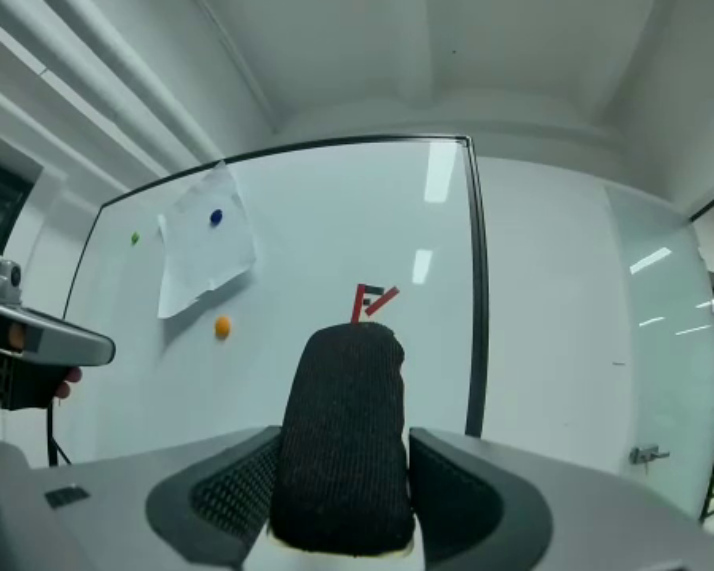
> which of the whiteboard at 307,265 and the eraser at 345,408 does the camera see from farther away
whiteboard
> what depth is the surface at 237,325 at
[centimeters]
34.4
> Which is closer: the surface at 192,392, the surface at 387,146?
surface at 192,392
